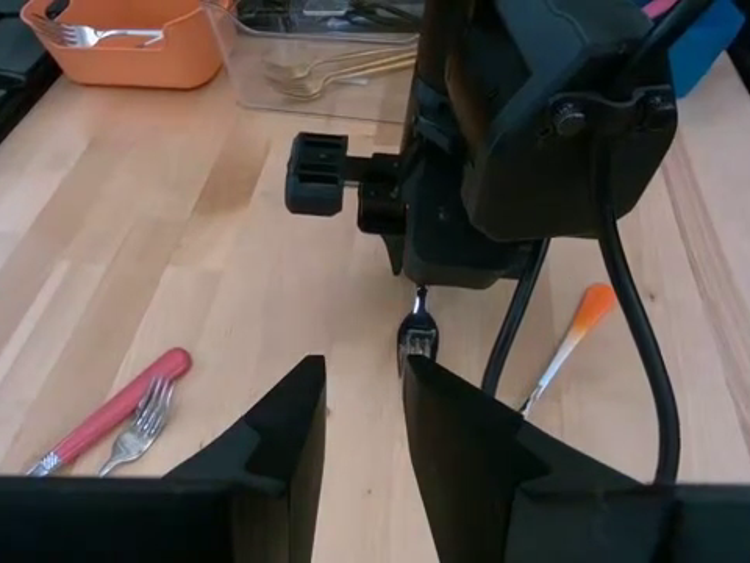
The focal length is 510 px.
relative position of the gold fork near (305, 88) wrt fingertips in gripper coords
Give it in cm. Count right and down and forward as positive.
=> [-2.1, -6.8, 41.7]
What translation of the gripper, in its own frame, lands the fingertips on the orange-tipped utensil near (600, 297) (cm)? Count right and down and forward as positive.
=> [17.9, 6.6, 21.6]
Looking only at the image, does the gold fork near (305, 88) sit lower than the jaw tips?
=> no
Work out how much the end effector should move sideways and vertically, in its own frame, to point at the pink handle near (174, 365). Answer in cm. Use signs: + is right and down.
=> [-10.4, 10.7]
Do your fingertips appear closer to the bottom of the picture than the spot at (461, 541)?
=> no
